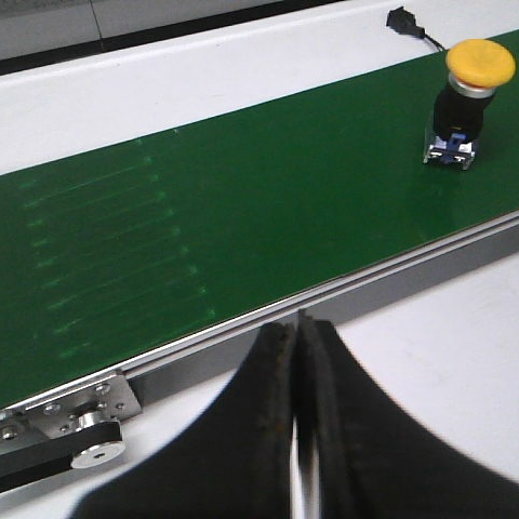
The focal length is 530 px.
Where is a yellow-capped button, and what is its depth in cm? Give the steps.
Pixel: (479, 62)
Endpoints: (447, 63), (515, 63)
Apparent span = 515 - 447 = 68 px
Actual span ~ 3.6 cm
Distance from the camera = focal length * actual span / apparent span = 530 * 3.6 / 68 = 28.1 cm
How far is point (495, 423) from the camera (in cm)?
32.9
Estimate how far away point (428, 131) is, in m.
0.357
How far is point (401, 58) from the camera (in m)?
0.517
